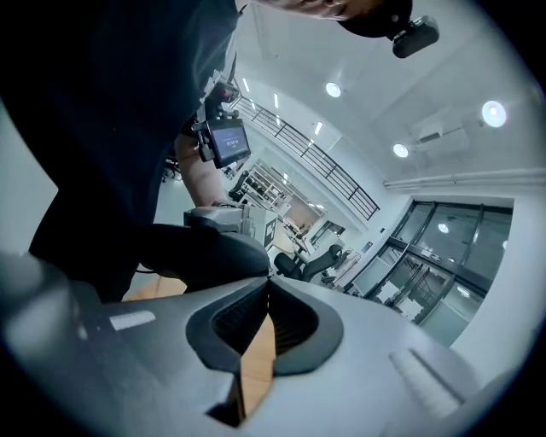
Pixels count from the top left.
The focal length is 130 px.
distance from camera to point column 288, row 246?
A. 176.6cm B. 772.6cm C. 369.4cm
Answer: A
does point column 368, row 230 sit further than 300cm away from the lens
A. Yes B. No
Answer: A
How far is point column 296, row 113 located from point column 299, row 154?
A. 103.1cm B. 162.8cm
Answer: B
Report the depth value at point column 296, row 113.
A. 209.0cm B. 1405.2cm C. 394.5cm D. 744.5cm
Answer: C
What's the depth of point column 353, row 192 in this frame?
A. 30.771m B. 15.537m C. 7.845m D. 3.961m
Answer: D
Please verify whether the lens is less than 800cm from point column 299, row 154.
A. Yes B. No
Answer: A
